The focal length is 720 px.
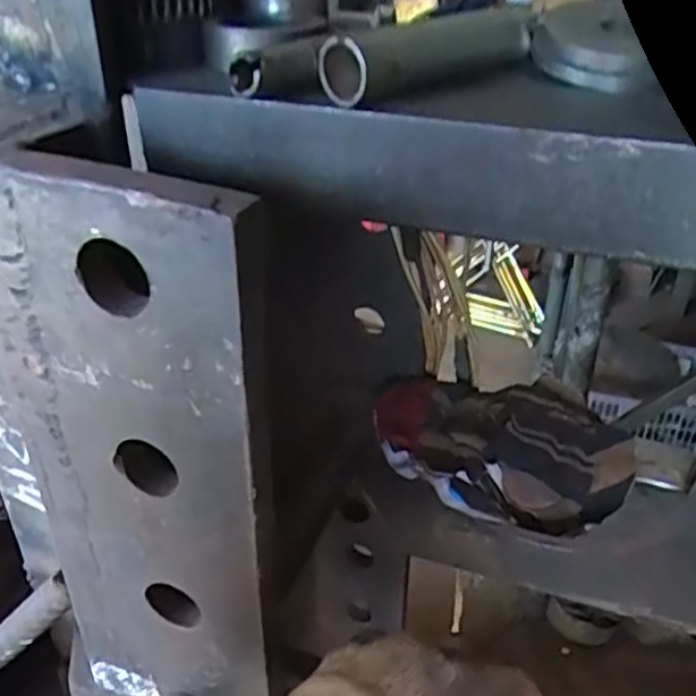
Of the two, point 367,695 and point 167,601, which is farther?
point 167,601

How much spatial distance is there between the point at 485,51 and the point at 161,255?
19.0 centimetres

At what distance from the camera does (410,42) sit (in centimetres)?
30.7

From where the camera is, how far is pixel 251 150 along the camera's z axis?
32.0 centimetres

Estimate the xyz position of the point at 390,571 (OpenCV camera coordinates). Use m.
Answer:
(0.044, 0.229, 0.738)

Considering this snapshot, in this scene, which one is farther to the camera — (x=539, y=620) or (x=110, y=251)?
(x=539, y=620)

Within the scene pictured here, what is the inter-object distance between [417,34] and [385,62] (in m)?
0.032

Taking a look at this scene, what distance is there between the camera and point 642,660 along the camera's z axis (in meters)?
1.383

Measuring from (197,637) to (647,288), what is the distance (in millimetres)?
2525

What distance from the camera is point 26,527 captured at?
1.760 feet

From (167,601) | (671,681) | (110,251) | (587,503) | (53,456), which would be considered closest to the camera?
(110,251)

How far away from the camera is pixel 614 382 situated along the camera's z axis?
194.5cm

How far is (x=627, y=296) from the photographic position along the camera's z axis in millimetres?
2614

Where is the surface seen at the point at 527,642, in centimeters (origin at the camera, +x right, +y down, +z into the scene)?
(37.2, 60.9, 149.1)

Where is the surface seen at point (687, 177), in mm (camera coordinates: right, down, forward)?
(123, -62, 261)

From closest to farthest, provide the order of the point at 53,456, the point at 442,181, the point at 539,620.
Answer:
the point at 442,181 → the point at 53,456 → the point at 539,620

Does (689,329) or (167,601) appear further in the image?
(689,329)

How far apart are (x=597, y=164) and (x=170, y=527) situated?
0.240 m

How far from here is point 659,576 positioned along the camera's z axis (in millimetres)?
593

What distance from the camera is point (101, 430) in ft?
1.041

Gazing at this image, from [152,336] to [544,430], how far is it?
356 millimetres

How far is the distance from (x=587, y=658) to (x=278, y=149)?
140.0cm

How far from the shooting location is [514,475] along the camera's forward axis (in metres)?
0.509
